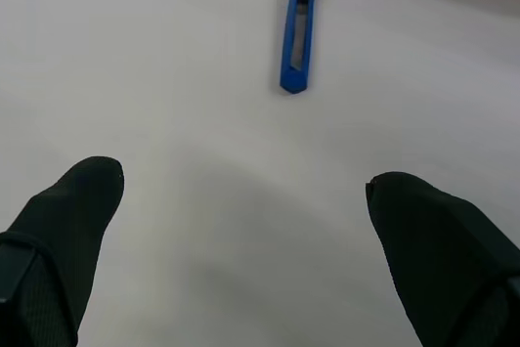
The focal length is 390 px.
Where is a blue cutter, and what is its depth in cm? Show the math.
Position in the image: (299, 18)
Edge pixels: (285, 29), (311, 31)
Apparent span = √((311 − 285)² + (31 − 29)²) = 26 px
Actual span ≈ 1.4 cm
Distance = focal length × actual span ÷ apparent span = 390 × 1.4 ÷ 26 = 21.0 cm
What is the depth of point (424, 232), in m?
0.077
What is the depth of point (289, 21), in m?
0.218
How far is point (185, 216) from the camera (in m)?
0.138
